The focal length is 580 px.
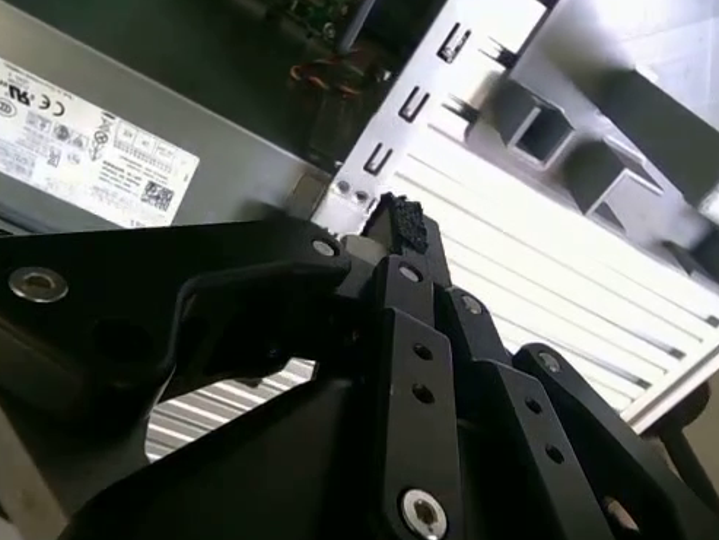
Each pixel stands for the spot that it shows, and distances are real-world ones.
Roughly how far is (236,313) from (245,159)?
125 millimetres

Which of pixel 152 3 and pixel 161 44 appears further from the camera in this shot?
pixel 152 3

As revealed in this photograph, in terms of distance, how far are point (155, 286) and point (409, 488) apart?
4.3cm

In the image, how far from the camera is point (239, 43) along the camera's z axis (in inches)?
10.62

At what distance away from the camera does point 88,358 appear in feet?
0.216

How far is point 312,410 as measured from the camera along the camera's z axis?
0.263 ft

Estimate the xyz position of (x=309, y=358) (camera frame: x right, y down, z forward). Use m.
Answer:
(-0.009, 0.017, 0.112)

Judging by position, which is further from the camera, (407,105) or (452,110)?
(452,110)

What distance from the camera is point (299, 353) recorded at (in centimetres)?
11.0

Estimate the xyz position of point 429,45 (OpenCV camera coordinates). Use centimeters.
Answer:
(2.1, -6.7, 17.1)

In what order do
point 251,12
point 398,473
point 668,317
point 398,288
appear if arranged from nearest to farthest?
point 398,473, point 398,288, point 251,12, point 668,317

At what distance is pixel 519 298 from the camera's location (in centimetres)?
43.9

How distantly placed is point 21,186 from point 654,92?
1.014 ft

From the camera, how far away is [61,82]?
0.196 meters

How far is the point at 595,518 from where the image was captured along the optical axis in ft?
0.240

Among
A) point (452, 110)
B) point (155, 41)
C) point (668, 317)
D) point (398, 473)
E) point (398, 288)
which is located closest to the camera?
point (398, 473)

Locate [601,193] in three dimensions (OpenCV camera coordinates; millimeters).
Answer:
(146, -46, 339)

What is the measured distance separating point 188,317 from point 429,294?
0.159ft

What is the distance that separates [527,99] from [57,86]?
0.237m

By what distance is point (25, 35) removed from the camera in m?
0.187

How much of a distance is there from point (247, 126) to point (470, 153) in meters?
0.202

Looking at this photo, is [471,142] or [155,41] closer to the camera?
[155,41]

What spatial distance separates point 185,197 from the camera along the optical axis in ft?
0.719
